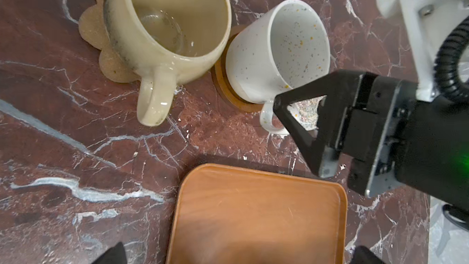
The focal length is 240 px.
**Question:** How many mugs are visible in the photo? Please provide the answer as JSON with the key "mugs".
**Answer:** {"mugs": 2}

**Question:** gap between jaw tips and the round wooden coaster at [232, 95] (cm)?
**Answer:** The distance from the fingertips to the round wooden coaster at [232, 95] is 22.3 centimeters.

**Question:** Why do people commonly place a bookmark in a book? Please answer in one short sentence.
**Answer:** A bookmark helps a reader return to the page where they stopped.

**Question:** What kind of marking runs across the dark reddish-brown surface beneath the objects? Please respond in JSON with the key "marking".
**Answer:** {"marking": "pale, irregular veins"}

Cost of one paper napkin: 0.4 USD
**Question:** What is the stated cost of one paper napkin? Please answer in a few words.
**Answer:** 0.4 USD

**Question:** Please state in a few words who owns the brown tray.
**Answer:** The photo cannot show that.

